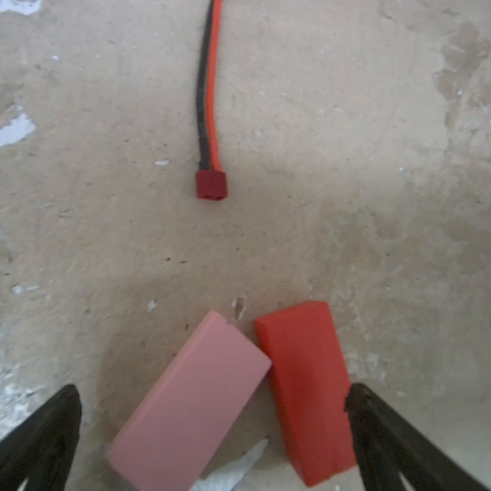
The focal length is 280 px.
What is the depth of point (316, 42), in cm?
15.1
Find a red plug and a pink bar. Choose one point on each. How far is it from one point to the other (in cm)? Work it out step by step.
Red plug: pixel (211, 185), depth: about 12.0 cm
Pink bar: pixel (190, 404), depth: about 10.0 cm
Difference across the image: about 7.8 cm
Depth difference = 12.0 - 10.0 = 2.0 cm
Distance = sqrt(difference across the image^2 + depth difference^2) = sqrt(7.8^2 + 2.0^2) = 8.1 cm
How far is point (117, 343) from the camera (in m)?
0.11
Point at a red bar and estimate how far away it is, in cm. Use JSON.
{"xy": [305, 391], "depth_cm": 10.8}
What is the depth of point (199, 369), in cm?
10.2
